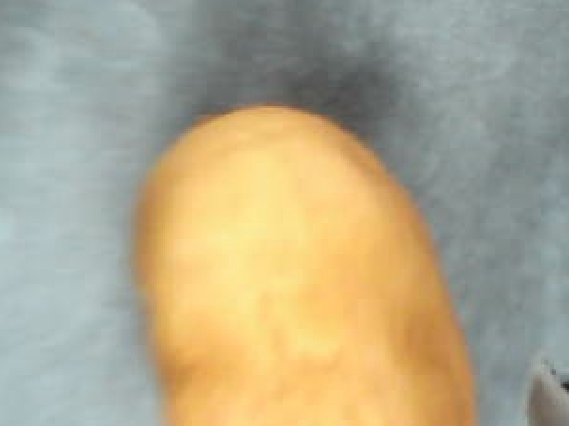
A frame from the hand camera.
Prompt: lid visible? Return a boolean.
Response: False

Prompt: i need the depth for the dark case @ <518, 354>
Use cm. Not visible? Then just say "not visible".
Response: not visible

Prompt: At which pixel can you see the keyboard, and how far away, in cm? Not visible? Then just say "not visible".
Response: not visible

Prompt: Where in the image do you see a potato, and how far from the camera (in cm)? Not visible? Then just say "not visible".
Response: <306, 356>, 13.7cm

